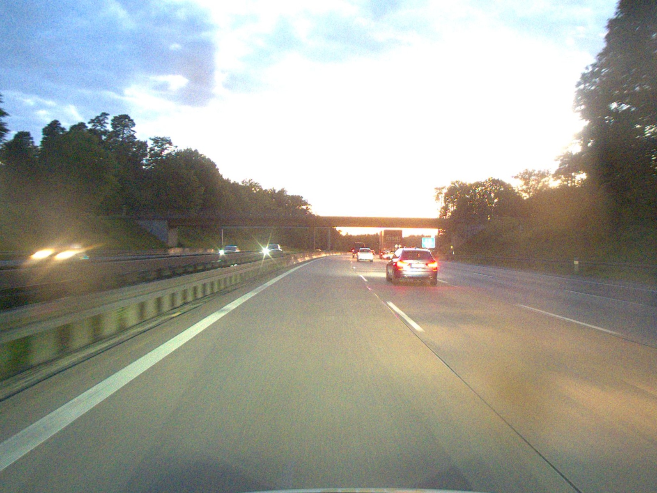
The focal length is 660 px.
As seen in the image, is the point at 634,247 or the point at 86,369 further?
the point at 634,247

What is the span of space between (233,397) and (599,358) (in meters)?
5.36

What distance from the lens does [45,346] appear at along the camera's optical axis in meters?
8.84

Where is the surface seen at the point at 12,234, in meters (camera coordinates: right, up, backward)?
(-31.59, 1.14, -66.73)

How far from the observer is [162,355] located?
8.90m

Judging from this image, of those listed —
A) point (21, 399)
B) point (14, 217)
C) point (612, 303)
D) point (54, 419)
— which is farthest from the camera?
point (14, 217)

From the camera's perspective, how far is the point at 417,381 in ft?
24.6

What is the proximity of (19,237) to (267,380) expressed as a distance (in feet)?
219

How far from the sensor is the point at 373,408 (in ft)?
20.1

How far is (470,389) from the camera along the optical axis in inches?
275

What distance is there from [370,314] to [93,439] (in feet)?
32.6

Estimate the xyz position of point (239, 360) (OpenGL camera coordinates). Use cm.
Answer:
(-114, -140, -855)

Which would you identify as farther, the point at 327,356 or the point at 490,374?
the point at 327,356

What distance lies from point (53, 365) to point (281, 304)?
8734 millimetres

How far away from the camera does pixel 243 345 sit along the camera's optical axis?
9.87m

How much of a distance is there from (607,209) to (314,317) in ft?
148

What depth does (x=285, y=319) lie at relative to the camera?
43.5 feet

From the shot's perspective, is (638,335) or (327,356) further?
(638,335)

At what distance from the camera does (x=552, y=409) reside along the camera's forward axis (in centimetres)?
621

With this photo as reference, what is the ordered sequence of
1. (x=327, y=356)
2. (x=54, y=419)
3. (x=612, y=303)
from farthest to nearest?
(x=612, y=303), (x=327, y=356), (x=54, y=419)

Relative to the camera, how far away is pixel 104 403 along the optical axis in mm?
6224

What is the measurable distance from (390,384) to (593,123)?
213 feet

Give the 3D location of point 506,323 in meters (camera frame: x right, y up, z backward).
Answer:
(3.60, -1.48, -13.38)
